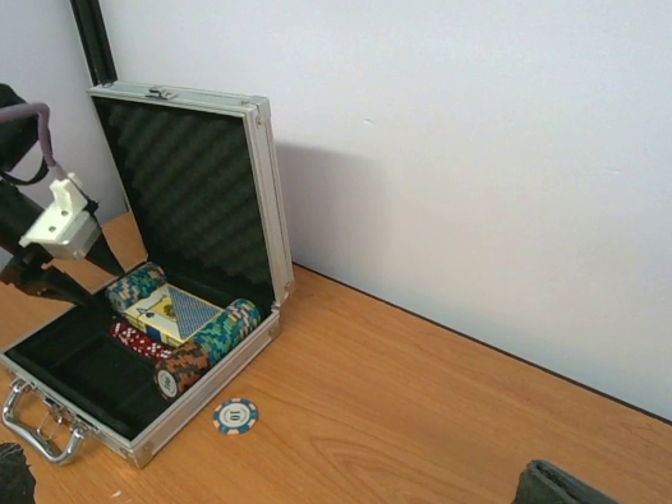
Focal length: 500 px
Question: If the hand sits mid-frame, which side of it, right or left, has less room to spare because of the handle?
Answer: left

Question: To get the case near (x=192, y=149) out of the picture by the shortest sideways route, do I slide it left or right?
Answer: left

Question: Pulling the handle toward the side edge of the photo it's closest to: left or right?
Answer: left

Question: After a top-bottom mirror of this image, would the chip near (x=235, y=415) sit in the left or right half?
Answer: left

